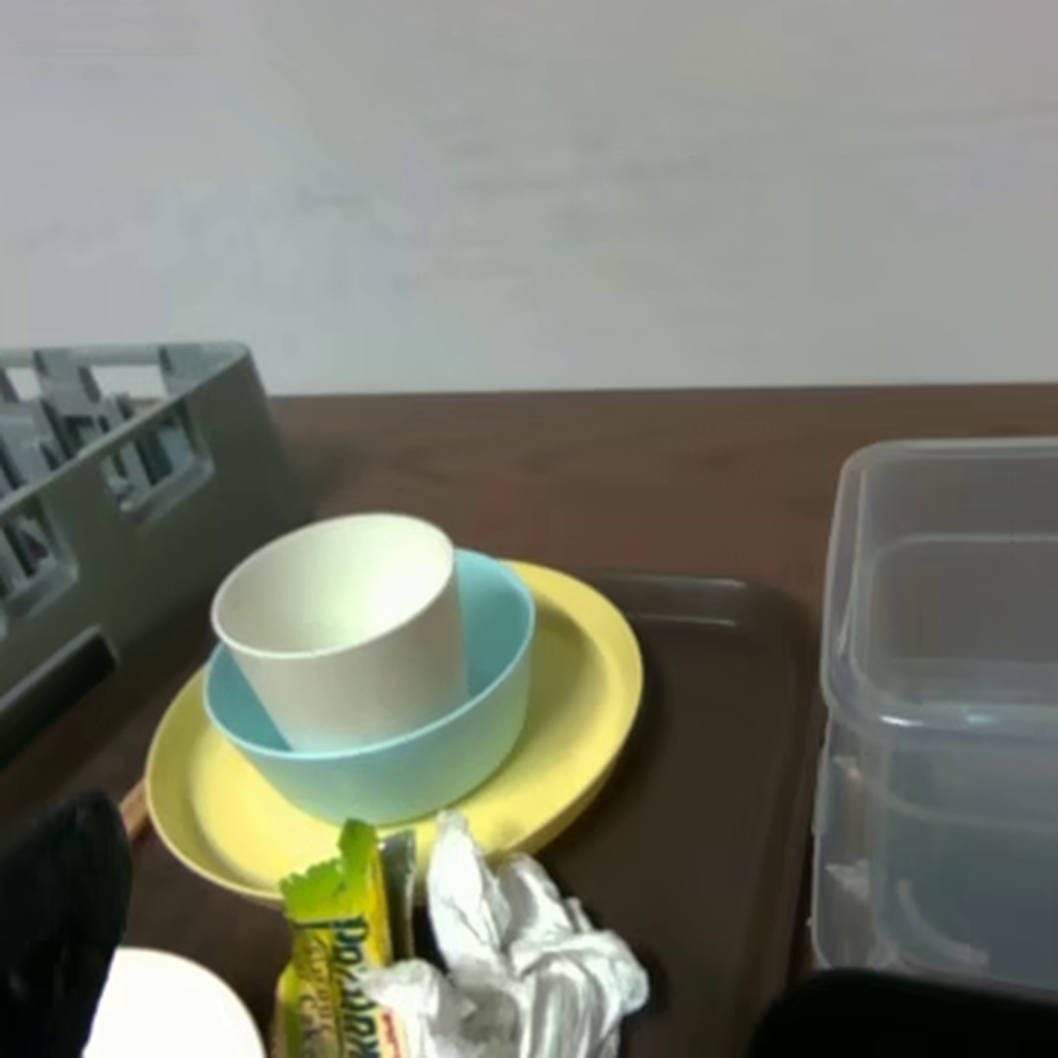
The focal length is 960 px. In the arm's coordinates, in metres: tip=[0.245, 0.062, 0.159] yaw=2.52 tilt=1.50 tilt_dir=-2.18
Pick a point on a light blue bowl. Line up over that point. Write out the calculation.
Light blue bowl: at (389, 780)
Where the gripper would land: below the image
Gap right in the image ~ -0.088 m
Gap up in the image ~ 0.160 m
Image right, in the arm's axes = (cos(yaw), sin(yaw)) = (cos(2.52), sin(2.52)) = (-0.813, 0.582)
Image up, in the arm's axes = (-sin(yaw), cos(yaw)) = (-0.582, -0.813)
Move = gap right * image right + gap up * image up = -0.088 * (-0.813, 0.582) + 0.160 * (-0.582, -0.813) = (-0.022, -0.181) m
Goal = tip + move = (0.245, 0.062) + (-0.022, -0.181) = (0.223, -0.119) m
Distance to move = sqrt((-0.022)**2 + (-0.181)**2) = 0.182 m
Already lined up (within 0.02 m)? 0.182 >= 0.02, so no
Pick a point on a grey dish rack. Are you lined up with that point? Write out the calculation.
Grey dish rack: at (74, 524)
Where the gripper would land: below the image
Gap right in the image ~ -0.233 m
Gap up in the image ~ 0.280 m
Image right, in the arm's axes = (cos(yaw), sin(yaw)) = (cos(2.52), sin(2.52)) = (-0.813, 0.582)
Image up, in the arm's axes = (-sin(yaw), cos(yaw)) = (-0.582, -0.813)
Move = gap right * image right + gap up * image up = -0.233 * (-0.813, 0.582) + 0.280 * (-0.582, -0.813) = (0.026, -0.363) m
Goal = tip + move = (0.245, 0.062) + (0.026, -0.363) = (0.271, -0.301) m
Distance to move = sqrt(0.026**2 + (-0.363)**2) = 0.364 m
Lined up (within 0.02 m)? 0.364 >= 0.02, so no
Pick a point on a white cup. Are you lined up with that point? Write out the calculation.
White cup: at (336, 615)
Where the gripper would land: below the image
Gap right in the image ~ -0.102 m
Gap up in the image ~ 0.200 m
Image right, in the arm's axes = (cos(yaw), sin(yaw)) = (cos(2.52), sin(2.52)) = (-0.813, 0.582)
Image up, in the arm's axes = (-sin(yaw), cos(yaw)) = (-0.582, -0.813)
Move = gap right * image right + gap up * image up = -0.102 * (-0.813, 0.582) + 0.200 * (-0.582, -0.813) = (-0.033, -0.222) m
Goal = tip + move = (0.245, 0.062) + (-0.033, -0.222) = (0.212, -0.160) m
Distance to move = sqrt((-0.033)**2 + (-0.222)**2) = 0.224 m
Lined up (within 0.02 m)? 0.224 >= 0.02, so no
